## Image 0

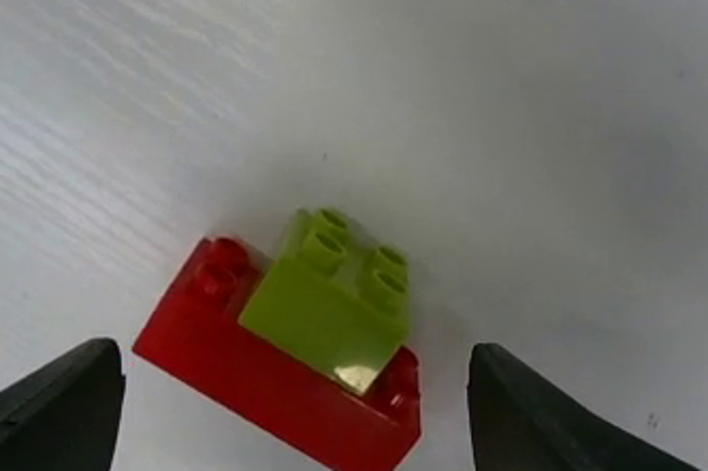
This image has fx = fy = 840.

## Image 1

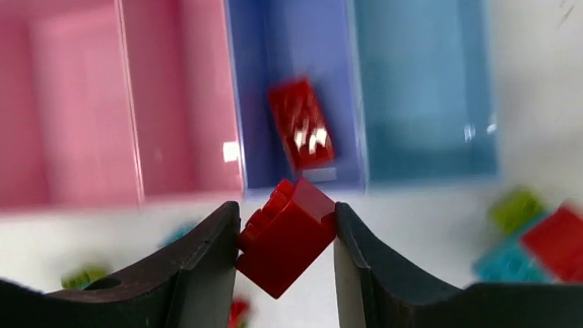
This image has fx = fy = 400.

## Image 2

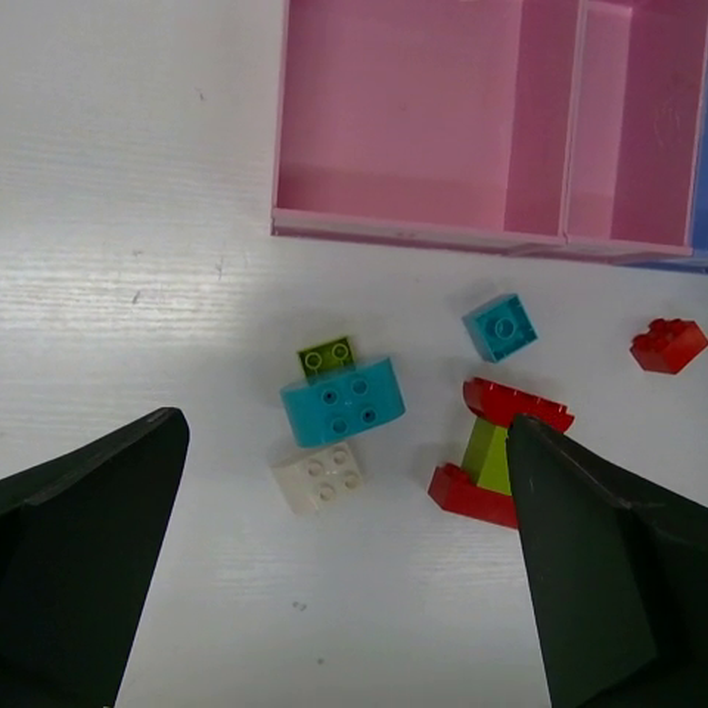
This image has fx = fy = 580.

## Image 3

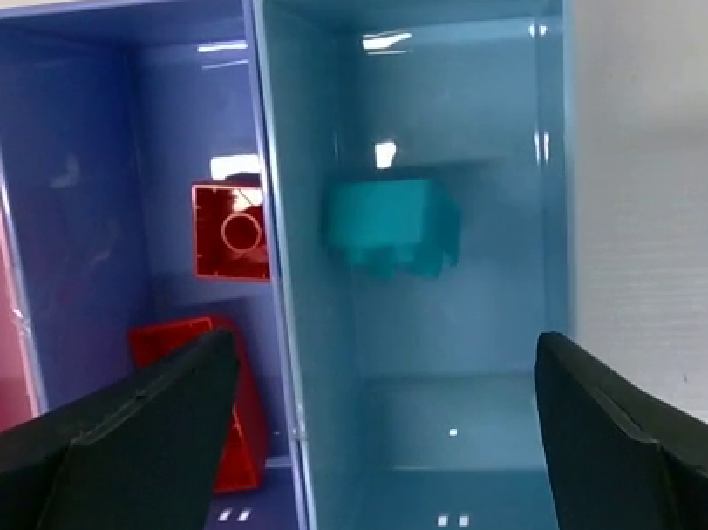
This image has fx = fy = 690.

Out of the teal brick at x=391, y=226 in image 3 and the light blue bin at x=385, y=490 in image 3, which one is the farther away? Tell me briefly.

The light blue bin is more distant.

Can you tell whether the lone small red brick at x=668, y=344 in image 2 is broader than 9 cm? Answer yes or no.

No

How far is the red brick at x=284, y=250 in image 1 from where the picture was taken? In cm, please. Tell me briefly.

The depth is 13.1 cm.

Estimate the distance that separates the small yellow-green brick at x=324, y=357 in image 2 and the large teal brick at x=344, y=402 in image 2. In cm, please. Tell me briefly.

Approximately 4.7 cm.

